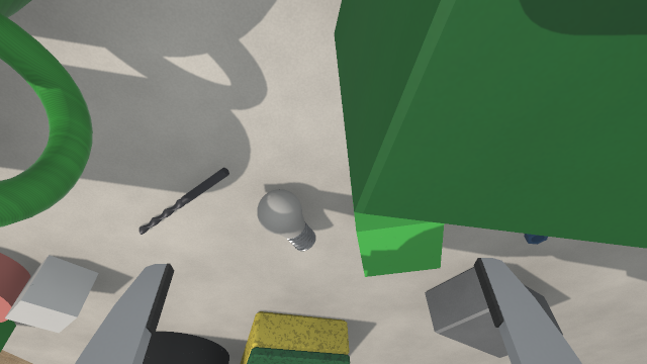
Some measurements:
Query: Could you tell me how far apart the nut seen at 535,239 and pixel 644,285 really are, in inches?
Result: Around 4.5 in, point to point.
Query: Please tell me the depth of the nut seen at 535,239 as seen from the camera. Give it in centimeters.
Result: It's about 19.1 cm away.
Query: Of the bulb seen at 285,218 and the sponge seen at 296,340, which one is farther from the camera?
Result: The sponge, it's more distant.
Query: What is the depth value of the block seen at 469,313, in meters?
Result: Approximately 0.202 m.
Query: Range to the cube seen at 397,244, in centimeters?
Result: Approximately 14.2 cm.
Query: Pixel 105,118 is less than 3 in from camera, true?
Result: No
